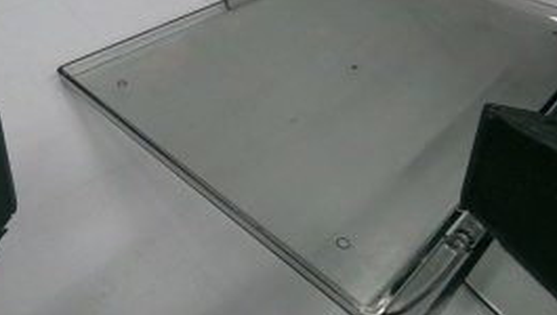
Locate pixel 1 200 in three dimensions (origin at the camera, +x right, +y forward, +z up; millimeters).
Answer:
(-47, 72, -7)

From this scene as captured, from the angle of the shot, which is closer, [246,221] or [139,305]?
[139,305]

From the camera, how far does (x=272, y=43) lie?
0.195m

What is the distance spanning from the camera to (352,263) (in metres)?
0.148

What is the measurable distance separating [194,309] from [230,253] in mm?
20

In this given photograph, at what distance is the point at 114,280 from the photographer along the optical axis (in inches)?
4.70

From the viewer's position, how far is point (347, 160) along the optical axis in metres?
0.173

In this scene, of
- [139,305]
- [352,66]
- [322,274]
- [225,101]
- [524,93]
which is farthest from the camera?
[524,93]

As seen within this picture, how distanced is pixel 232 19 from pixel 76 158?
9.5 cm

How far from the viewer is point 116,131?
0.476 feet

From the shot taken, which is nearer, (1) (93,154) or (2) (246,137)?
(1) (93,154)

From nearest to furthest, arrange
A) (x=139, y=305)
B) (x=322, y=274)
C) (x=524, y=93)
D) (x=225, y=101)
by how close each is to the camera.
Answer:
(x=139, y=305) < (x=322, y=274) < (x=225, y=101) < (x=524, y=93)

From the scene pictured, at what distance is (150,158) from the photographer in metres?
0.144

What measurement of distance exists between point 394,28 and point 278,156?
4.28 inches

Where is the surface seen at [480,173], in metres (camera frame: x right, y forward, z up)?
(0.035, 0.086, -0.003)

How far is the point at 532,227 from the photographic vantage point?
7.7 cm

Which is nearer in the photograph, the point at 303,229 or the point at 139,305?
the point at 139,305

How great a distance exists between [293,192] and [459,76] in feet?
0.380

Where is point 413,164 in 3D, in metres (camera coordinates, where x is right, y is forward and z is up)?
(0.050, 0.182, -0.003)

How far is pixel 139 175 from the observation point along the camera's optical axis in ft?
0.457

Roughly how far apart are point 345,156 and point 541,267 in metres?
0.100

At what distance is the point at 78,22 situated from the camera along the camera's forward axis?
16.5 centimetres

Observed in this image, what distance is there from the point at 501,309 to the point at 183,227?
10.6 centimetres
